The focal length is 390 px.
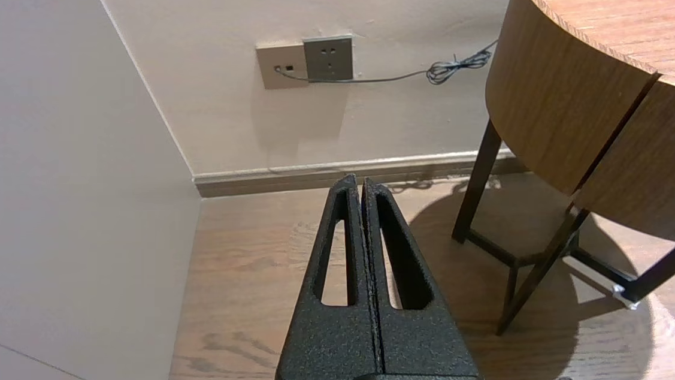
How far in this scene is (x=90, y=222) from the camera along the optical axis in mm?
524

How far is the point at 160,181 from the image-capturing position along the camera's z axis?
2.418 ft

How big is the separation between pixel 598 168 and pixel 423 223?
514 mm

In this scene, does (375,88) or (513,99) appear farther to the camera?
(375,88)

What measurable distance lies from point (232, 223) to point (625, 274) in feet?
2.67

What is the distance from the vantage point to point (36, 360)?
413mm

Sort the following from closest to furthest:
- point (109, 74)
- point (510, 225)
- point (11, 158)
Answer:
point (11, 158) → point (109, 74) → point (510, 225)

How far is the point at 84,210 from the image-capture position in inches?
20.18

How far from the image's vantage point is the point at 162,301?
698 mm

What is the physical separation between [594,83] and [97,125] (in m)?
0.60

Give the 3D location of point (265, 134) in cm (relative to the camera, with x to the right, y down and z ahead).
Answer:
(-15.4, -11.7, 83.1)

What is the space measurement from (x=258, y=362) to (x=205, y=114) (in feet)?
1.58

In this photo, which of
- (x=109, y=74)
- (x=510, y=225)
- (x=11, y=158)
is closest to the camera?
(x=11, y=158)

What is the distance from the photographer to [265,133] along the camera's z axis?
828mm

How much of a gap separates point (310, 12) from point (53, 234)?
1.594ft

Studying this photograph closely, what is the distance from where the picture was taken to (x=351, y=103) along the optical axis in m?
0.79

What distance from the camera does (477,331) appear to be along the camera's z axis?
0.72m

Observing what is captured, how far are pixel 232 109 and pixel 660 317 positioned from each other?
2.922ft

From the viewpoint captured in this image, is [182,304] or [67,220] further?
[182,304]

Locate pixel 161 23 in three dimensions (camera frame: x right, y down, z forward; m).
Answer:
(-0.286, -0.270, 0.636)

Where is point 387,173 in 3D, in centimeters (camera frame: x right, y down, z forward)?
(11.6, -3.8, 93.5)

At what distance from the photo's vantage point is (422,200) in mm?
918

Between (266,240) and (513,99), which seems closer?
(513,99)
